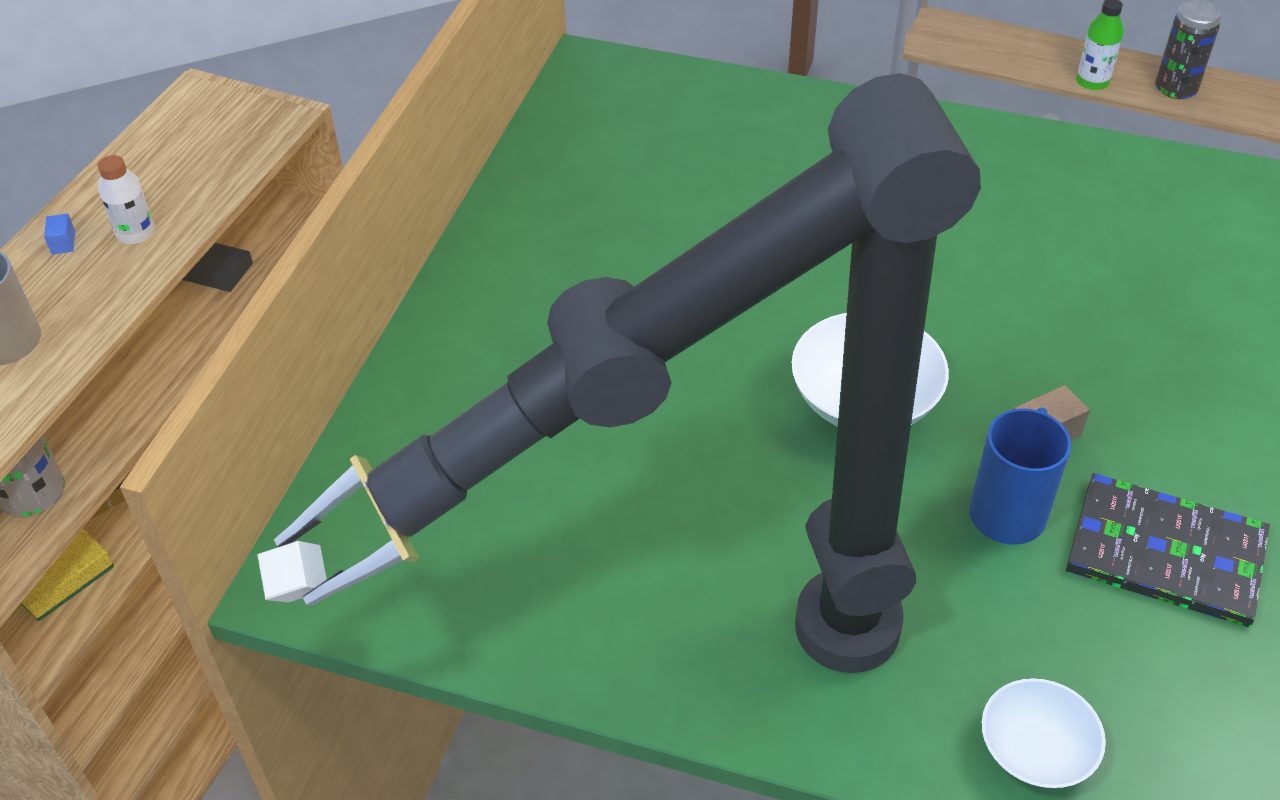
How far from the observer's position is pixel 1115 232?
5.634 feet

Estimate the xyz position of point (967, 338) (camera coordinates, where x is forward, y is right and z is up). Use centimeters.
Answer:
(160.6, 36.1, 6.8)

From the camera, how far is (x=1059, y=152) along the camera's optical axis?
1.817 metres

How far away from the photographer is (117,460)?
5.761 feet

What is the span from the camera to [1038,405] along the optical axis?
1.483 metres

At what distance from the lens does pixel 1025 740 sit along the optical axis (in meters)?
1.276

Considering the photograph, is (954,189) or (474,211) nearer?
(954,189)

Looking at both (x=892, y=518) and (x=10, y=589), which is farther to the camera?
(x=10, y=589)

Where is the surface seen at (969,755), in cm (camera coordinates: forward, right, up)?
(127.2, 28.8, -31.1)

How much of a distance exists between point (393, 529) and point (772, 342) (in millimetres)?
647

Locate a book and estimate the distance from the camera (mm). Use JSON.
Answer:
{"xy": [1170, 549], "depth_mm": 1396}

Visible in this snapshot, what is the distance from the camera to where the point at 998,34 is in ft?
8.149

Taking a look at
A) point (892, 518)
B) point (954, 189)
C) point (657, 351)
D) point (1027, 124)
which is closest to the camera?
point (954, 189)

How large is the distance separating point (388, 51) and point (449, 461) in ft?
8.432

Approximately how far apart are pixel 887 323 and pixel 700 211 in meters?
0.769

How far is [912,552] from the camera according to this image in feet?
4.647

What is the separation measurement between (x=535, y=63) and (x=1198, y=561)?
104.3cm

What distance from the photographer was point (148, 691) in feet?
6.880

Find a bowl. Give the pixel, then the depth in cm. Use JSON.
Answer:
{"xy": [1043, 733], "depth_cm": 128.1}
